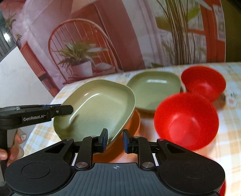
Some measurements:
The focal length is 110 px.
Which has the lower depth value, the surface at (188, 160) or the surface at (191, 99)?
The surface at (188, 160).

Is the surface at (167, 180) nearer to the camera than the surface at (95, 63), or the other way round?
The surface at (167, 180).

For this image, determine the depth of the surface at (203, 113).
0.167 m.

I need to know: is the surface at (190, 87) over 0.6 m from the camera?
No.

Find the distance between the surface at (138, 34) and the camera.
0.381 m.

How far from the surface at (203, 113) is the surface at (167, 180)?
0.191 m.

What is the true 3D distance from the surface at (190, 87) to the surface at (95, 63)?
0.459 m.

